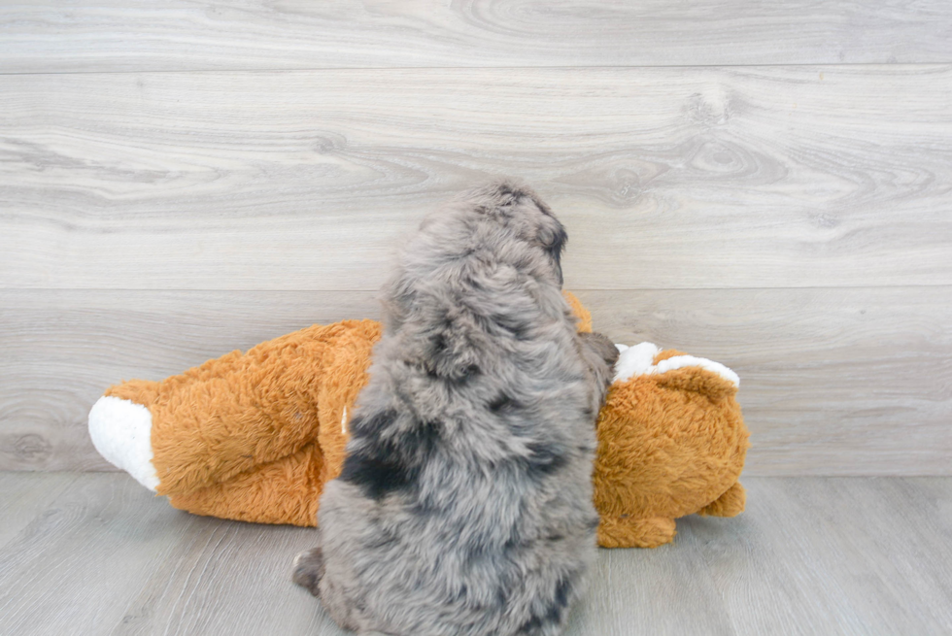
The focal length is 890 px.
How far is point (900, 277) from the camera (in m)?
0.807
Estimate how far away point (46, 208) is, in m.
0.819
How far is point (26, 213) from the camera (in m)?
0.820
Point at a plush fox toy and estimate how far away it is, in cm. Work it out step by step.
Pixel: (313, 396)
Endpoints: (89, 425), (745, 445)
Size in the image = sqrt((745 - 89)**2 + (445 - 425)**2) = 656 px
Physical size ~ 55.0 cm
Distance from the camera = focal length * physical size / size in the image = 890 * 55.0 / 656 = 74.6 cm
